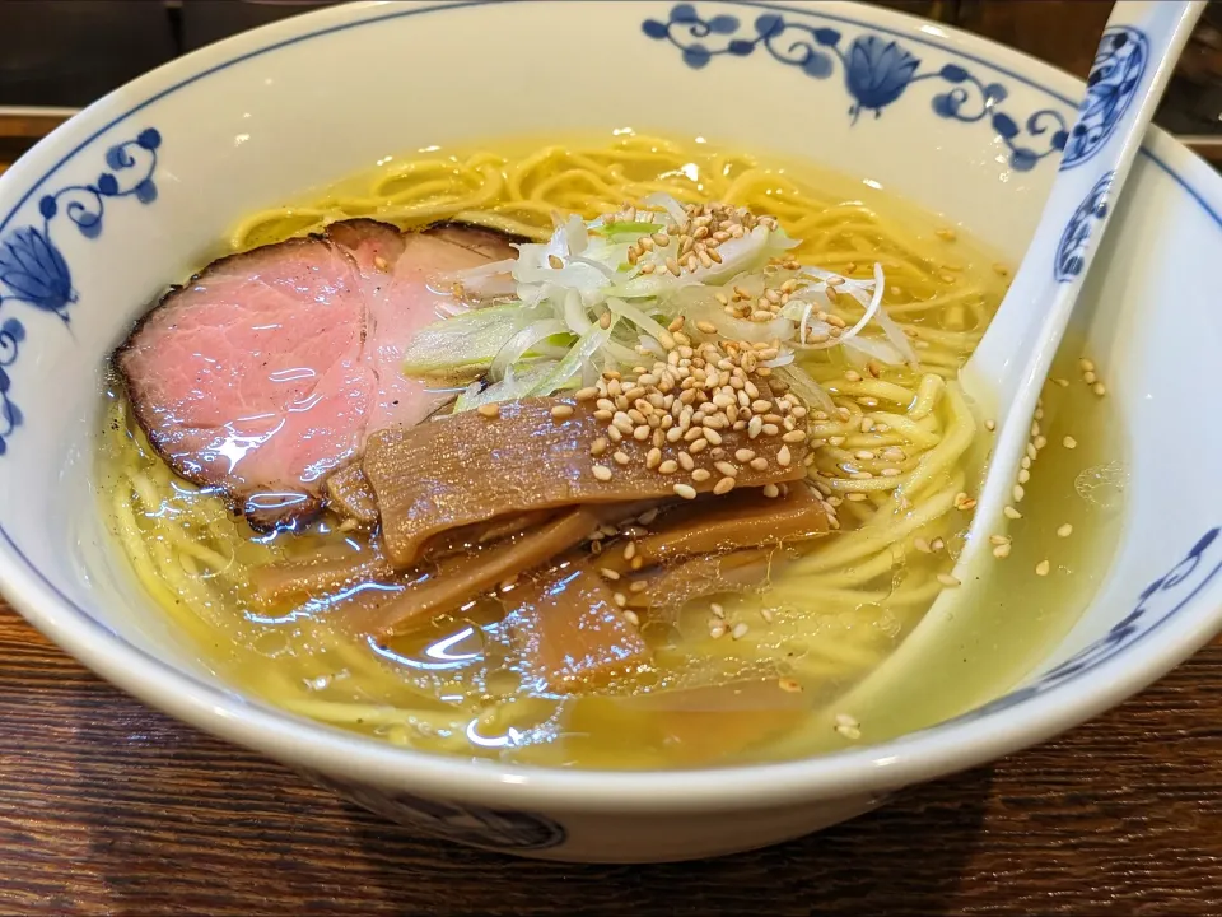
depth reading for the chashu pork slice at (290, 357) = 23 cm.
